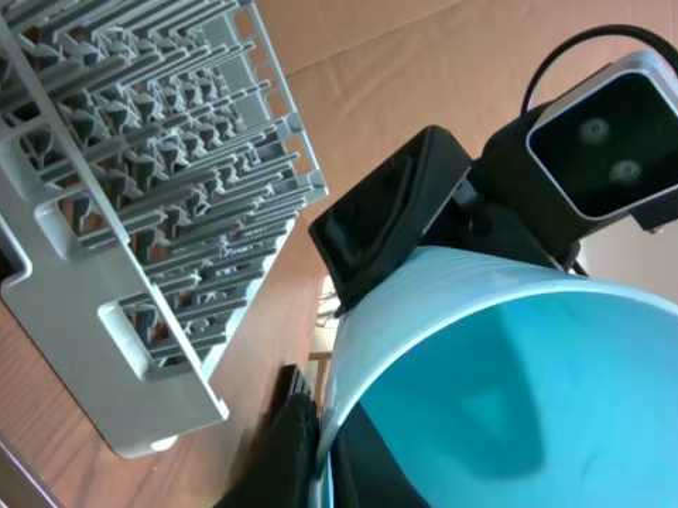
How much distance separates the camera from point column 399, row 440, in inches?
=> 5.2 in
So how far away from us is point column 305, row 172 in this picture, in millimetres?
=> 720 mm
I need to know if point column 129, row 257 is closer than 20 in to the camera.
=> Yes
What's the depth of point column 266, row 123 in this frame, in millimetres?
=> 662 mm
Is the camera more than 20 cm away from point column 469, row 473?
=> No
